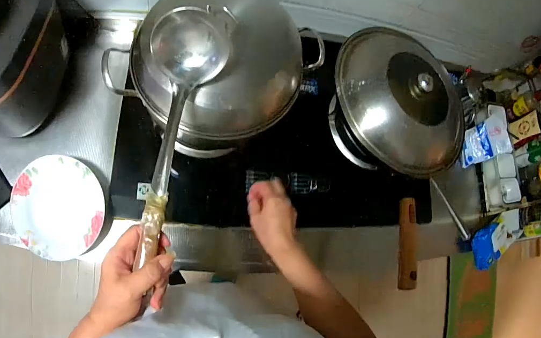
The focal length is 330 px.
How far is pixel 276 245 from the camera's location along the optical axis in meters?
0.50

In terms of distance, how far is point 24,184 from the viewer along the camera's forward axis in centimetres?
51.7

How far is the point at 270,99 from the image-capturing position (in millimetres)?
473

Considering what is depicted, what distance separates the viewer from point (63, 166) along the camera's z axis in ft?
1.78

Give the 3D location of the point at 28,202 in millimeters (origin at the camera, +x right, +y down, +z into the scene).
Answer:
(-463, 79, 511)

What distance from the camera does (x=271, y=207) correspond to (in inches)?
20.70

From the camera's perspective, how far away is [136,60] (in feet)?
1.40

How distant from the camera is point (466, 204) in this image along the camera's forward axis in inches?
33.09

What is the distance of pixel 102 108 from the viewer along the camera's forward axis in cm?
61.9

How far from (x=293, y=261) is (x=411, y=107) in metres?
0.34

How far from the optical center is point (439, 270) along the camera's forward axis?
58.60 inches

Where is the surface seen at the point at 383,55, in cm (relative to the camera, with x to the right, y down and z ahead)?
(22.6, -21.4, 59.2)

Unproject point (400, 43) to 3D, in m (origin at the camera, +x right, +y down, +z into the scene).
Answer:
(0.284, -0.255, 0.622)
